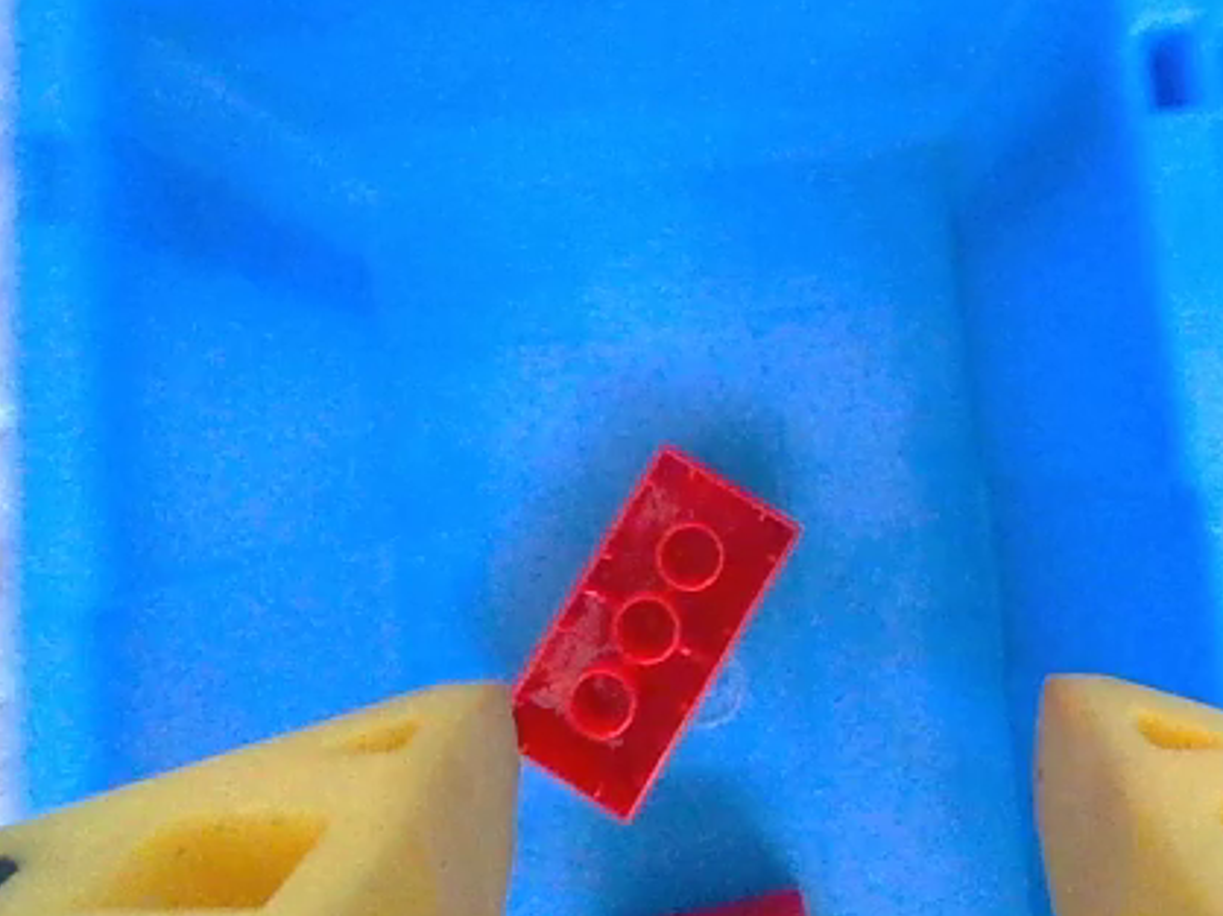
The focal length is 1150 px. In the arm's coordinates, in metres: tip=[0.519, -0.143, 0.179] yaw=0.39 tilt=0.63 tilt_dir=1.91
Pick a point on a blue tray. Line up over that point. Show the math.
Blue tray: pixel (1133, 215)
Spot straight below the gripper: (746, 618)
Error right in the picture: about 0.049 m
Error up in the picture: about 0.057 m
Picture right, in the arm's axes = (cos(yaw), sin(yaw)) = (cos(0.39), sin(0.39)) = (0.925, 0.380)
Picture up, in the arm's axes = (-sin(yaw), cos(yaw)) = (-0.380, 0.925)
Move = error right * picture right + error up * picture up = 0.049 * (0.925, 0.380) + 0.057 * (-0.380, 0.925) = (0.024, 0.071) m
New position = tip + move = (0.519, -0.143) + (0.024, 0.071) = (0.543, -0.072) m
Distance to move = sqrt(0.024^2 + 0.071^2) = 0.075 m
Lined up before moving (within 0.02 m)? 0.075 >= 0.02, so no
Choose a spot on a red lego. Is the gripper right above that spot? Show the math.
Red lego: pixel (645, 630)
Spot straight below the gripper: (746, 618)
Error right in the picture: about -0.020 m
Error up in the picture: about -0.003 m
Picture right, in the arm's axes = (cos(yaw), sin(yaw)) = (cos(0.39), sin(0.39)) = (0.925, 0.380)
Picture up, in the arm's axes = (-sin(yaw), cos(yaw)) = (-0.380, 0.925)
Move = error right * picture right + error up * picture up = -0.020 * (0.925, 0.380) + (-0.003) * (-0.380, 0.925) = (-0.017, -0.010) m
New position = tip + move = (0.519, -0.143) + (-0.017, -0.010) = (0.502, -0.153) m
Distance to move = sqrt((-0.017)^2 + (-0.010)^2) = 0.01972 m
Lined up (within 0.02 m)? 0.01972 < 0.02, so yes
